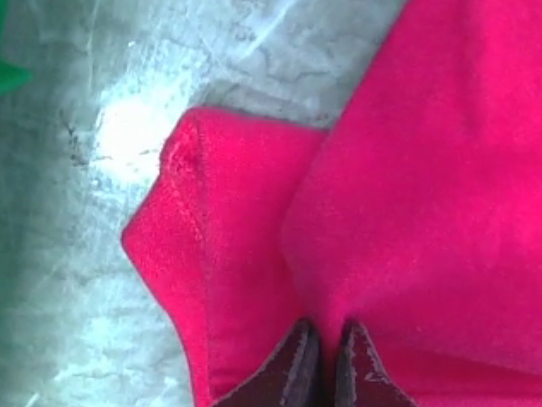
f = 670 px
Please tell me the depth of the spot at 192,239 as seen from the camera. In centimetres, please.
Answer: 16.1 cm.
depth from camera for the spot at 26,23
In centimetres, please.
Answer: 15.0 cm.
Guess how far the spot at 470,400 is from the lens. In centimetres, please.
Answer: 16.3 cm.
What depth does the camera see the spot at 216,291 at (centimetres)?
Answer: 16.1 cm.
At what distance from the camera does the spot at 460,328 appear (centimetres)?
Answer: 15.7 cm.
